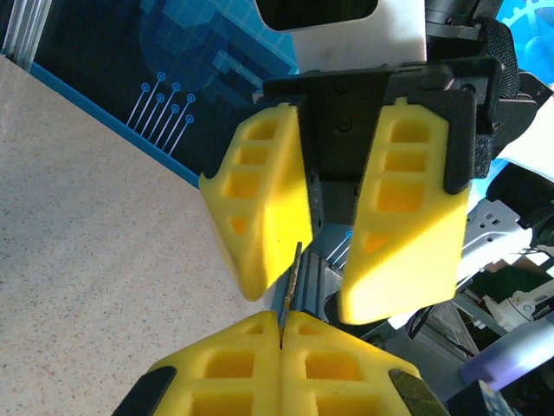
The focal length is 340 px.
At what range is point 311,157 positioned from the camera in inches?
5.41

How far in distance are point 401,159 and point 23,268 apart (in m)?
0.405

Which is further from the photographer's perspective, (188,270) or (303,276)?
(303,276)

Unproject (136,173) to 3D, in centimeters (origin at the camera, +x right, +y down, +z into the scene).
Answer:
(-25.2, -6.1, 60.3)

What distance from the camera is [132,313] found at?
0.389 metres

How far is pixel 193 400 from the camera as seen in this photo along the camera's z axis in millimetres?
59

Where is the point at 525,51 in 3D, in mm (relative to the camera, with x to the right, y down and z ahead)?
(432, -270, 579)

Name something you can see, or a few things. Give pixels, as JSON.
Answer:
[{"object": "key", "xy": [294, 271]}]

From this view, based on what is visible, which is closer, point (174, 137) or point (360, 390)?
point (360, 390)

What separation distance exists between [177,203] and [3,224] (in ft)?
0.880

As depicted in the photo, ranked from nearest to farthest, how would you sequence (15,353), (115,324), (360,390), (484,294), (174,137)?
(360,390) < (15,353) < (115,324) < (174,137) < (484,294)

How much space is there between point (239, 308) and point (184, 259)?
0.110 m

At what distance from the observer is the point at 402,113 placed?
0.100 meters

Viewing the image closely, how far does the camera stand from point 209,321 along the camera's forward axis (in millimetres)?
448

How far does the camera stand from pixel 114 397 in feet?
1.022

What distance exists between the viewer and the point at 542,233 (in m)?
0.373

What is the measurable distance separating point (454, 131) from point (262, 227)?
58 mm

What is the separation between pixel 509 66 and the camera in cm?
19.2
